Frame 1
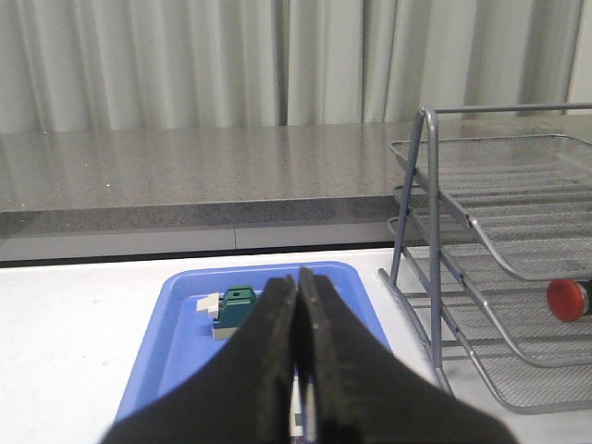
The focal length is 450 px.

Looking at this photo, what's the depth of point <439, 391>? 2.6 inches
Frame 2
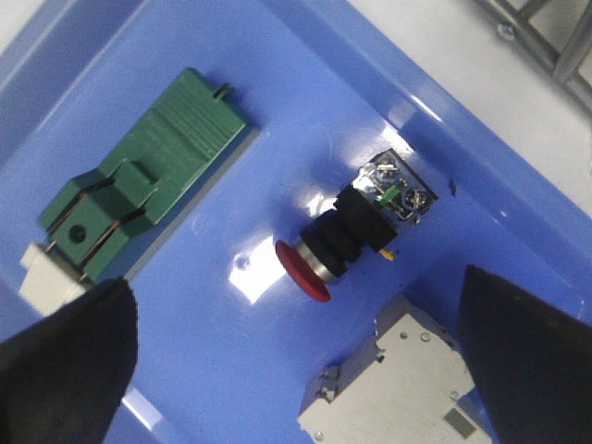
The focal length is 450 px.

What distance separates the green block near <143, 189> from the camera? 8.8 inches
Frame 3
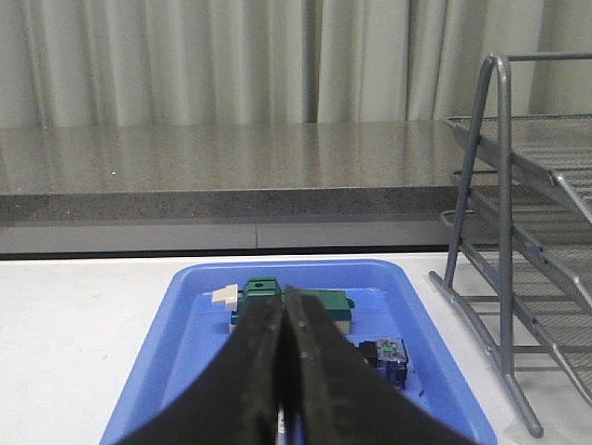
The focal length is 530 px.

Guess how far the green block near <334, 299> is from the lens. 21.3 inches
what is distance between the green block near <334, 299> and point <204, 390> 18.4 inches
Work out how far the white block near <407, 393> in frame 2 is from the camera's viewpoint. 8.0 inches
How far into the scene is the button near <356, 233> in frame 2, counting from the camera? 8.4 inches
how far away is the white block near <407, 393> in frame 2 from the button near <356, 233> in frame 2 2.9 inches
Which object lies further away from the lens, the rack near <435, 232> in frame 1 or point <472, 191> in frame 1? Point <472, 191> in frame 1
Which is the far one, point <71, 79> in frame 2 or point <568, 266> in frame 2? Point <71, 79> in frame 2
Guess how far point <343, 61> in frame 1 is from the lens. 46.2 inches
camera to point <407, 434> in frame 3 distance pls 2.7 inches
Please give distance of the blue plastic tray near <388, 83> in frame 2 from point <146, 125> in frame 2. 4.7 inches
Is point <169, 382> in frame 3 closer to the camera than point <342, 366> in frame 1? No
